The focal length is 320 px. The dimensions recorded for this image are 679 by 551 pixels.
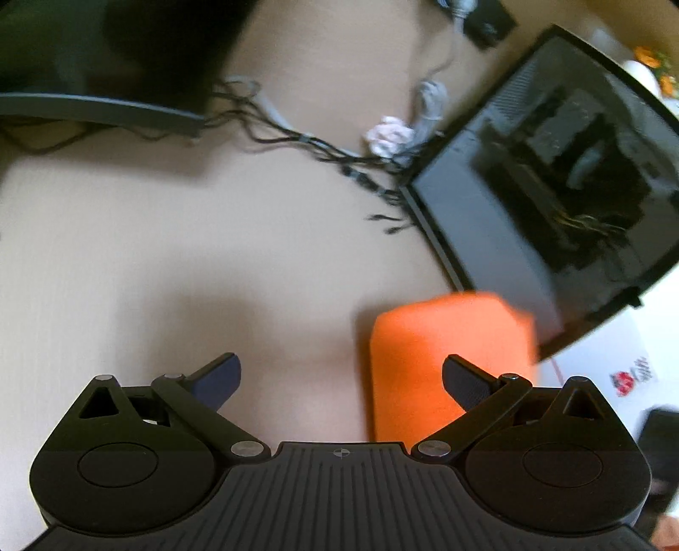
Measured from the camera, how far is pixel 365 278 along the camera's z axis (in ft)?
1.07

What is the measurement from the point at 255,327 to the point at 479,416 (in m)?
0.17

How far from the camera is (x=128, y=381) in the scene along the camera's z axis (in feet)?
0.47

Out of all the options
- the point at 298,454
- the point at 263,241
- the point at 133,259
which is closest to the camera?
the point at 298,454

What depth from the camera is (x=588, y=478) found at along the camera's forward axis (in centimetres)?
4.0

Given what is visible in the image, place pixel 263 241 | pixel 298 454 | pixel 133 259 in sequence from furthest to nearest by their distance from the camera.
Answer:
pixel 263 241 → pixel 133 259 → pixel 298 454

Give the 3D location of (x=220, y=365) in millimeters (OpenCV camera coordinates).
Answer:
(-49, 31, 112)

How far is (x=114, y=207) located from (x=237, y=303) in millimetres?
131

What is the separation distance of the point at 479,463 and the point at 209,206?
272 mm

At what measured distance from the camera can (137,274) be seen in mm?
183

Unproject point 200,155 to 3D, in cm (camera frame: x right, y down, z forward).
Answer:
(-15.1, -13.4, 28.4)

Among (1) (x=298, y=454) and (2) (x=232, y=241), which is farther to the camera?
(2) (x=232, y=241)

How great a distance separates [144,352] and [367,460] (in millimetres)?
162

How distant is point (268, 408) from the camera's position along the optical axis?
7.33 inches

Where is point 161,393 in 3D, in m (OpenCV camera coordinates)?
(-0.054, 0.031, 0.077)

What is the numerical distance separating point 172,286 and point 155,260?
0.083ft

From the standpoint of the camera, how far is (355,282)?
31.0 cm

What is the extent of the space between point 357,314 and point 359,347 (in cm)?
3.3

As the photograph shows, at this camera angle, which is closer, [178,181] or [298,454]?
[298,454]

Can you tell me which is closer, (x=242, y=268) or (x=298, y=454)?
(x=298, y=454)

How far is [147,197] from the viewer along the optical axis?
8.67 inches

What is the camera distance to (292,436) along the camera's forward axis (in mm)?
184

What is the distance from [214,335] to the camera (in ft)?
0.64
